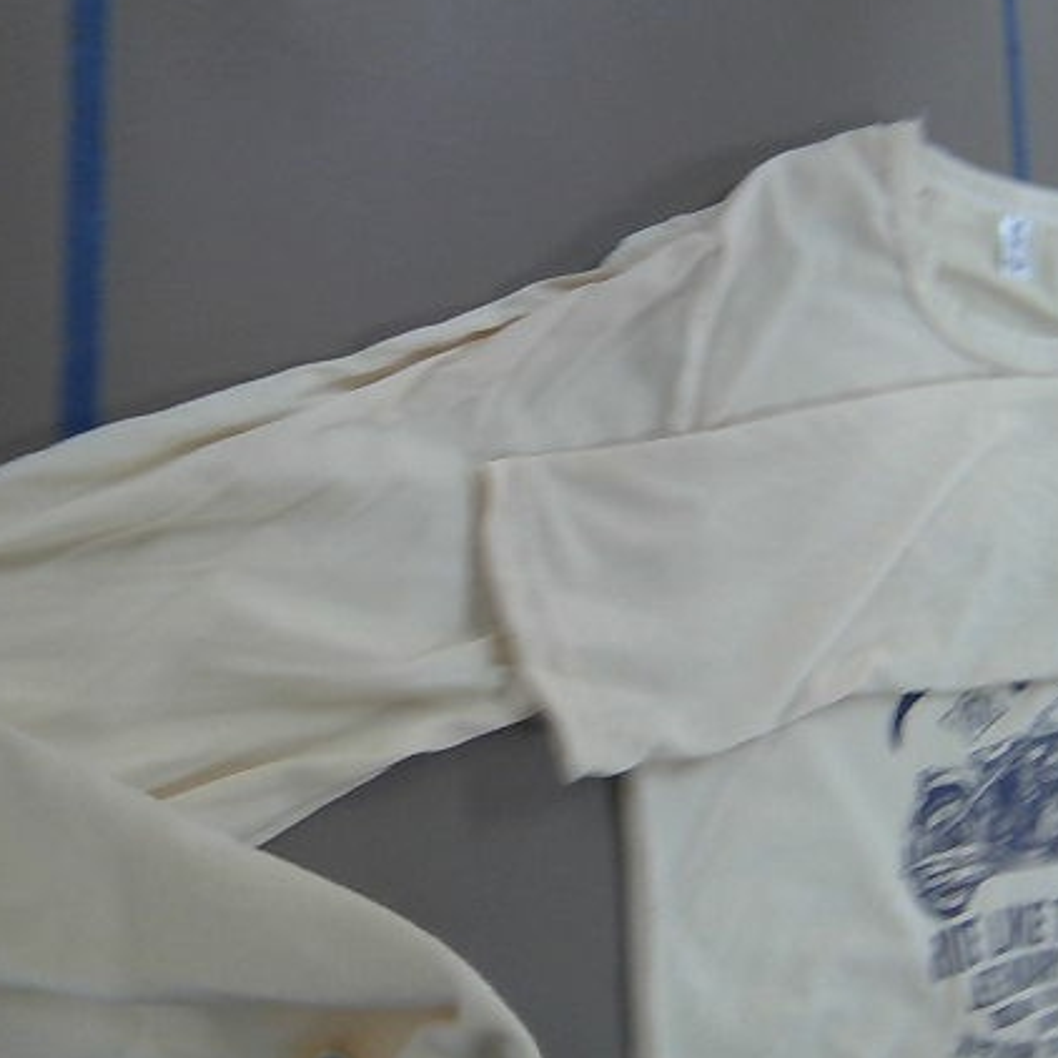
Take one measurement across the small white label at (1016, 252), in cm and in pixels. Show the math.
Real span ~ 2.9 cm
Endpoints: (1016, 214), (1016, 279)
Span in the image = 279 - 214 = 65 px
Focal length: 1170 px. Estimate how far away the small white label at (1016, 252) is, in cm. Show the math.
Distance = focal length * real span / span in the image = 1170 * 2.9 / 65 = 52.2 cm
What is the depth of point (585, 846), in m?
0.37
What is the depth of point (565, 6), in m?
0.39
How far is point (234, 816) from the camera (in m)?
0.31
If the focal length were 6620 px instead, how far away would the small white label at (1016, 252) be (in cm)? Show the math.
Distance = focal length * real span / span in the image = 6620 * 2.9 / 65 = 295.4 cm
